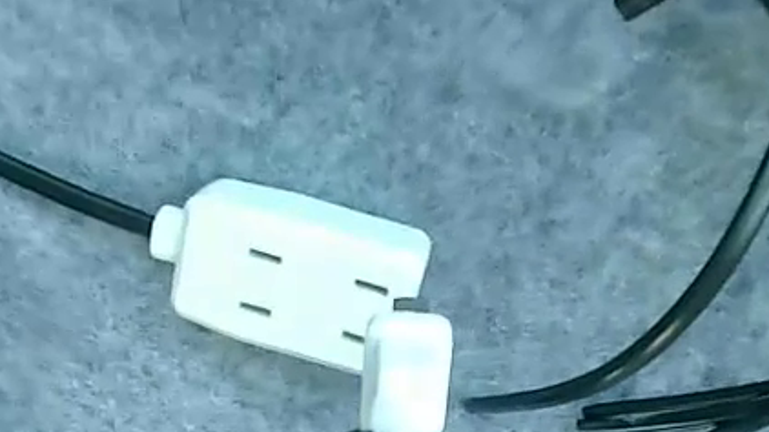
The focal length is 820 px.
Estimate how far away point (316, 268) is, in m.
0.165
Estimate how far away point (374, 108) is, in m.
0.170
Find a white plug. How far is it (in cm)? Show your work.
Pixel: (288, 272)
Edges: (261, 345), (303, 195)
Size in pixels = sqrt((303 - 261)^2 + (345 - 195)^2) = 156 px
Physical size ≈ 3.3 cm
Depth = focal length * physical size / size in pixels = 820 * 3.3 / 156 = 17.3 cm
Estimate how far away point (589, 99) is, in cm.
16.8
